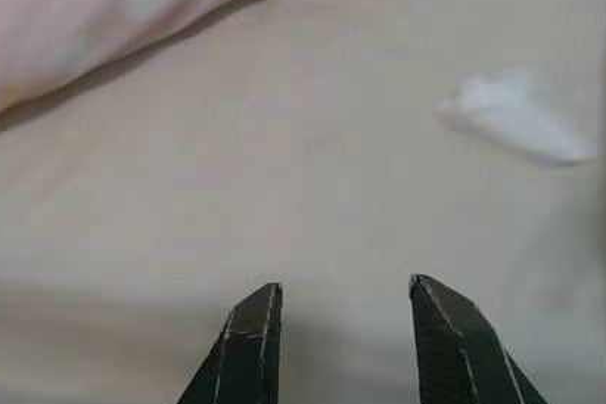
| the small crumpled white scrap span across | 1.8 in |
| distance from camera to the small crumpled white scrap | 13.9 in |
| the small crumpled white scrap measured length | 3.3 in |
